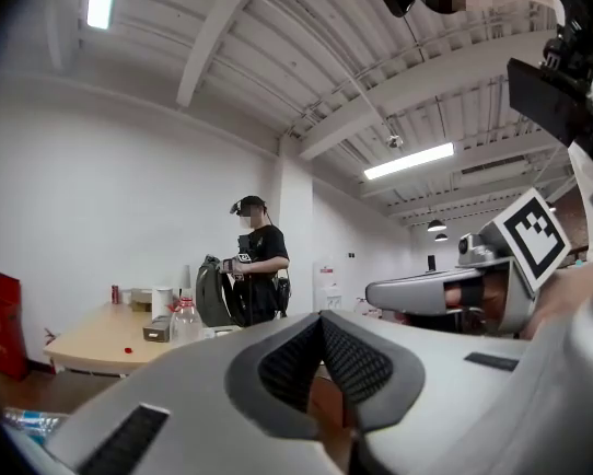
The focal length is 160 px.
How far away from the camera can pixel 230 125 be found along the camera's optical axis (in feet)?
5.194

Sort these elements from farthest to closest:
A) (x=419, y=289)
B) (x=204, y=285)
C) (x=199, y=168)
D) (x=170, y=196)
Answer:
1. (x=199, y=168)
2. (x=170, y=196)
3. (x=204, y=285)
4. (x=419, y=289)

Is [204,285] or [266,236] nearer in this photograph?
[204,285]

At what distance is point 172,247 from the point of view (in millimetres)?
1271

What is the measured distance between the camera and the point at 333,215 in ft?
8.970

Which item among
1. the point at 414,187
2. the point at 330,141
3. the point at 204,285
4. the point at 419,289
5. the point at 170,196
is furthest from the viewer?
the point at 414,187

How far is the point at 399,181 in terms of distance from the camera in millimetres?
2639

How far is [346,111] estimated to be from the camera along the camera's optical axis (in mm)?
1471

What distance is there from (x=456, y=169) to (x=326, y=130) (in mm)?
2254

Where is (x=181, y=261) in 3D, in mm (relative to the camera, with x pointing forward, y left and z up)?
(1314, 1013, -211)

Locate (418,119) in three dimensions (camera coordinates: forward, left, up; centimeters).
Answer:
(147.5, -151.4, 149.3)

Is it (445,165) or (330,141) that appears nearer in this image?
(330,141)

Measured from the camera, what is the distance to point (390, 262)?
4086 mm

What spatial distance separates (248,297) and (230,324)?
20.4 cm

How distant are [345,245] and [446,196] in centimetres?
305.7

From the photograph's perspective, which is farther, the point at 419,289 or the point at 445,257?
the point at 445,257

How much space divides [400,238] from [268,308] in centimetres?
516.7

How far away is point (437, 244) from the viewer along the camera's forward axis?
3.938m

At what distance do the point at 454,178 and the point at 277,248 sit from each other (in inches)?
157.45

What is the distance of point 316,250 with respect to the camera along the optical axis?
2.393 m

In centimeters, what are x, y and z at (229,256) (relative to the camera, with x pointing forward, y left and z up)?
(162.2, 67.8, -19.5)

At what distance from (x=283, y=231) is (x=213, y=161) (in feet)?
3.477

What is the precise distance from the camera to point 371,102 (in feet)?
3.644
